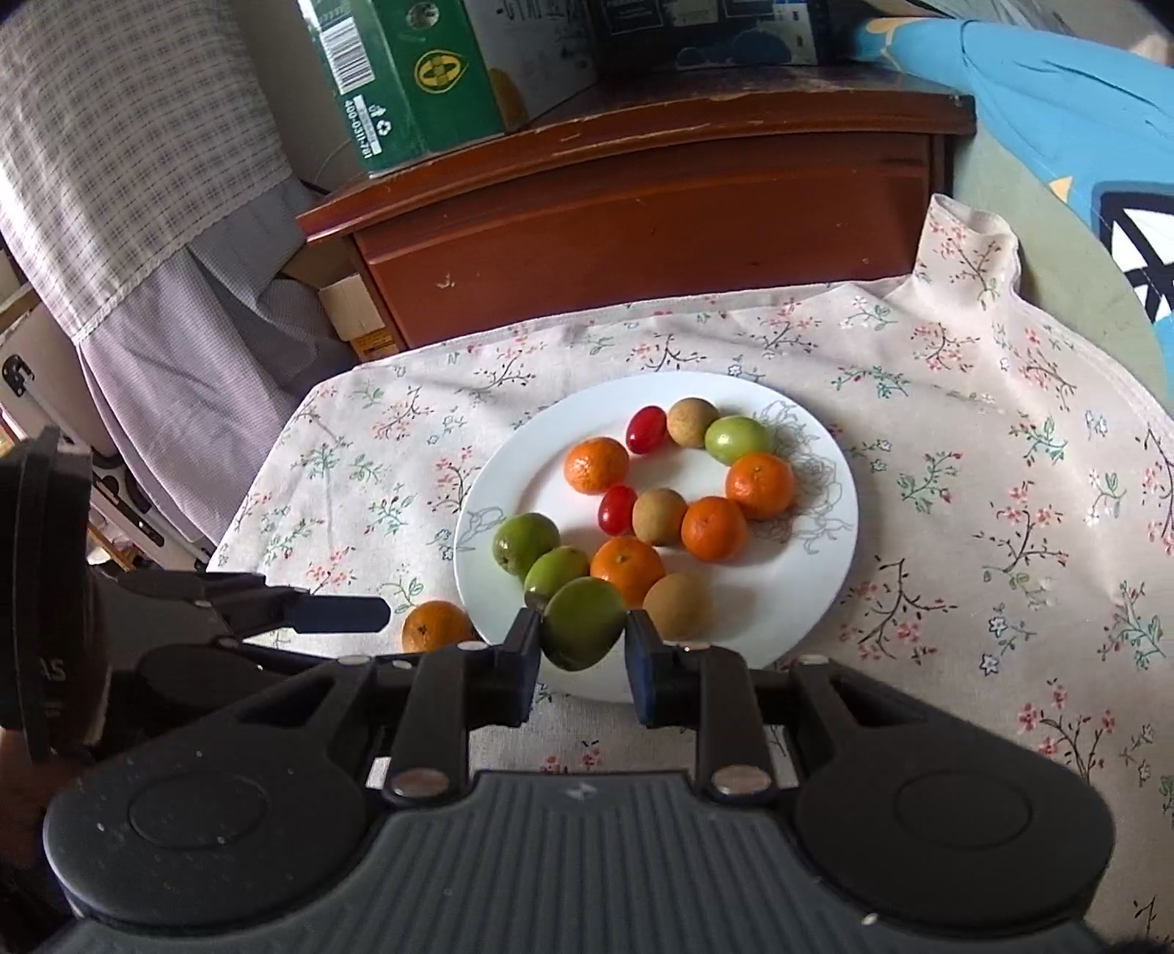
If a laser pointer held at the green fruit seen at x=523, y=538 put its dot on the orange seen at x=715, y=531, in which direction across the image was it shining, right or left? right
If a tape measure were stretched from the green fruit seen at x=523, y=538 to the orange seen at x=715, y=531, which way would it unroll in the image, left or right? right
